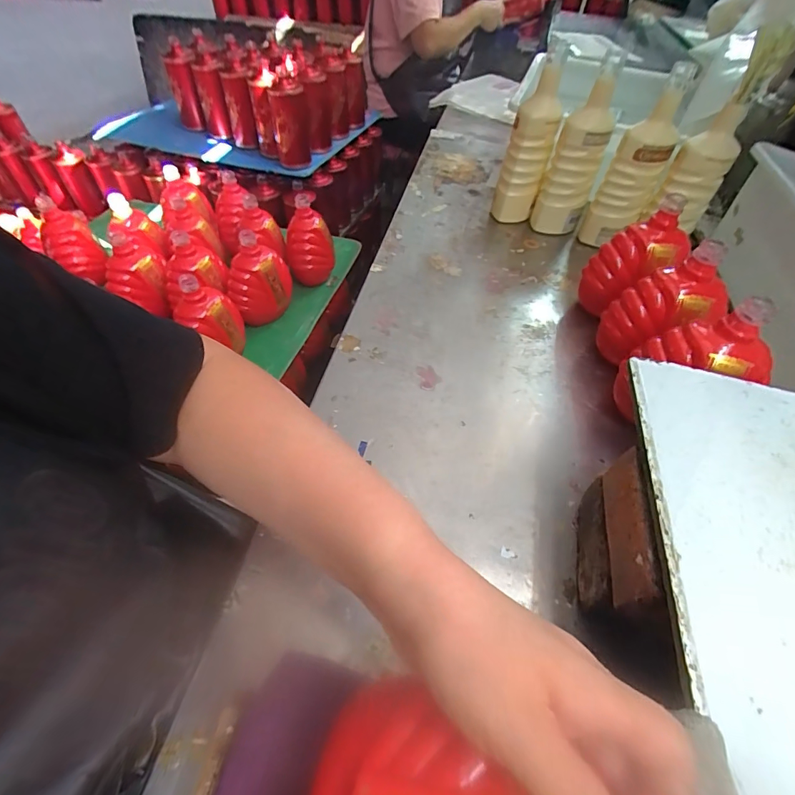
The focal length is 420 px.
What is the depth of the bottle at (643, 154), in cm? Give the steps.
Endpoints: (689, 62), (598, 246)
Real size ≈ 33.8 cm
Apparent size = √((689 - 598)² + (246 - 62)²) = 205 px
Distance = focal length × real size / apparent size = 420 × 33.8 / 205 = 69.2 cm
